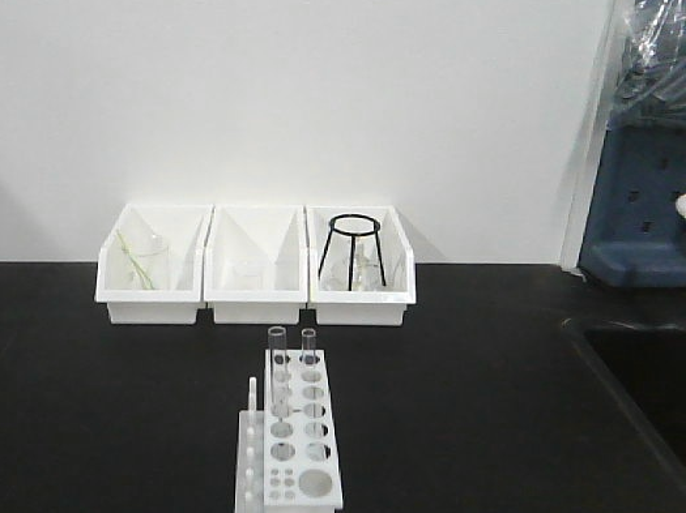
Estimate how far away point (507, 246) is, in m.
1.139
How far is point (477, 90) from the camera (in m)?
1.036
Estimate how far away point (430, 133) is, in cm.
105.7
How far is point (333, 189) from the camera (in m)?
1.099
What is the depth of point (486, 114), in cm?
105.2
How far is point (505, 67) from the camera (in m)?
1.024
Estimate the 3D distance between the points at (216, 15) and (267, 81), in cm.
12.7
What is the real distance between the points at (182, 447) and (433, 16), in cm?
73.1
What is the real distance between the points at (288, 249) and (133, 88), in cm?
37.5
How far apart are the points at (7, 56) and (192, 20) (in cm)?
30.5
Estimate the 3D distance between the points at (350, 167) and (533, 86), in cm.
31.6
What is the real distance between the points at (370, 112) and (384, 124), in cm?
3.2
